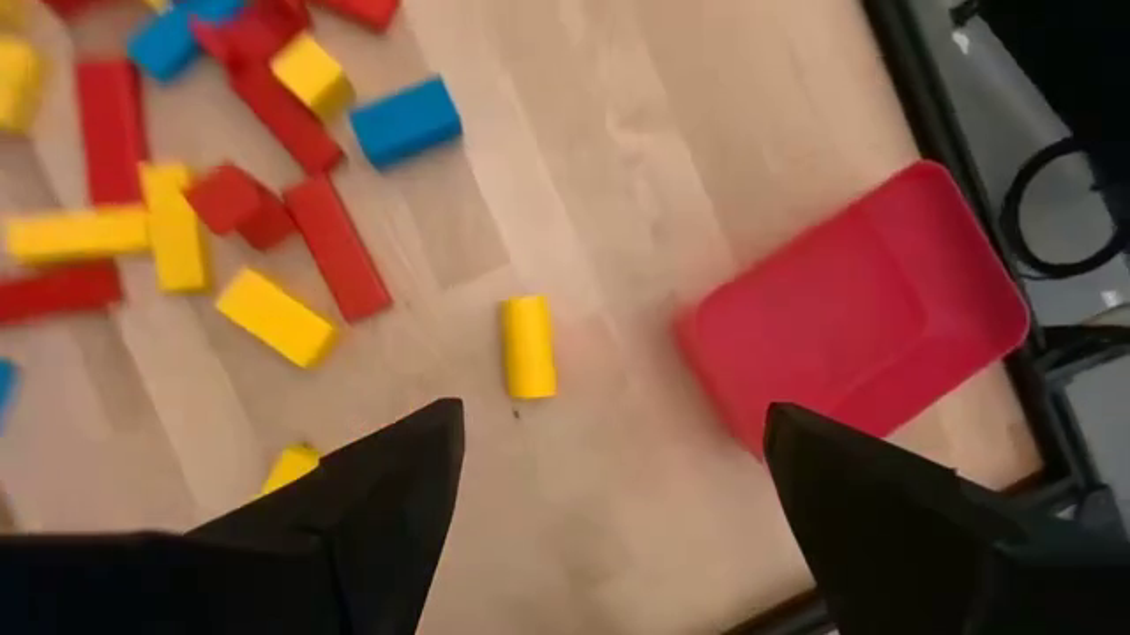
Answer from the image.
Q1. To move the view from the long yellow block at pixel <103, 231> over to the red block at pixel <320, 214>, should the camera pan left or right?
1: left 2: right
A1. 2: right

Q2. To slide the long yellow block at pixel <103, 231> toward the centre of the photo, which side of it should I push, right or left?
1: right 2: left
A2. 2: left

Q3. Which border of the frame, left or right, lies furthest from the red block at pixel <320, 214>?
1: right 2: left
A3. 1: right

